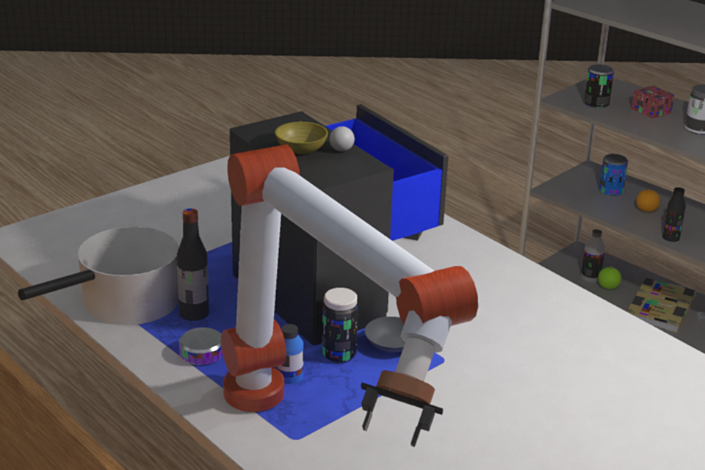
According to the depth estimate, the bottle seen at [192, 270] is two hundred forty centimetres from the camera.
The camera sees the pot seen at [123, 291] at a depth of two hundred forty centimetres.
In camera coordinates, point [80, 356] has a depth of three hundred forty-three centimetres.
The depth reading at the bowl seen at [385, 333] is two hundred forty-three centimetres.
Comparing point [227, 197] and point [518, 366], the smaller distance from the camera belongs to point [518, 366].
